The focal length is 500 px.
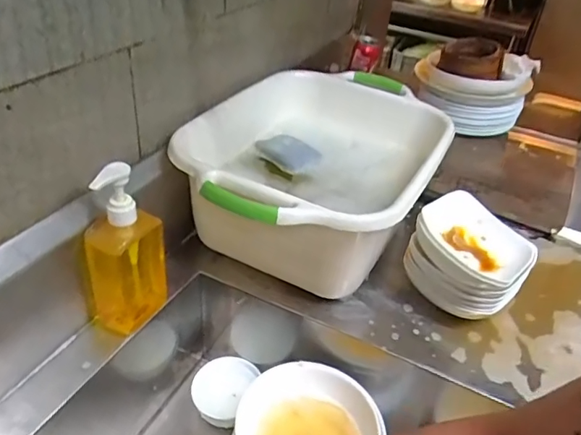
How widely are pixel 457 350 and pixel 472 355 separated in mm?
20

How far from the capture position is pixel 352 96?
2.978 feet

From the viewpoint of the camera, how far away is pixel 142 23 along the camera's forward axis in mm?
604

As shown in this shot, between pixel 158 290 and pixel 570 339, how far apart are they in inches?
22.87

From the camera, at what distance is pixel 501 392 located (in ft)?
2.053

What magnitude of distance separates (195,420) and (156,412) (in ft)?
0.197

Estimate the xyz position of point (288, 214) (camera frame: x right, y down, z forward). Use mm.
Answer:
(-2, -4, 561)

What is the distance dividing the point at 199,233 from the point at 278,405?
27.2 centimetres

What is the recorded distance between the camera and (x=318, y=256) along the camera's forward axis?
0.693 meters

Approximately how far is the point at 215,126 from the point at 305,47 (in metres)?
0.505

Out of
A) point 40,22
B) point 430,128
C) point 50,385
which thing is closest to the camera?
point 40,22

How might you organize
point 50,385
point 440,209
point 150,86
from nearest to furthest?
point 50,385, point 150,86, point 440,209

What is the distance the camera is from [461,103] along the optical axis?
1121 mm

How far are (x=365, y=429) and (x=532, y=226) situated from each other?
1.658 feet

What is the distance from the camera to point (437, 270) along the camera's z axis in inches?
26.95

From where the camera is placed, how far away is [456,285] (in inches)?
26.34

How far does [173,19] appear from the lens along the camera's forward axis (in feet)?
2.110

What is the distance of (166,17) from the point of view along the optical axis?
24.87 inches

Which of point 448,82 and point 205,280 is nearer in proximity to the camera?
point 205,280

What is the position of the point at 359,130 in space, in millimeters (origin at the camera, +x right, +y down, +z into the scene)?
(128, -160, 920)

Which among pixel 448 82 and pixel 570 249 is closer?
pixel 570 249

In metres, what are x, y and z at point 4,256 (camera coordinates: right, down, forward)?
(-0.287, 0.040, 0.511)

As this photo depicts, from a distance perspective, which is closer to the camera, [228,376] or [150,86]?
[150,86]
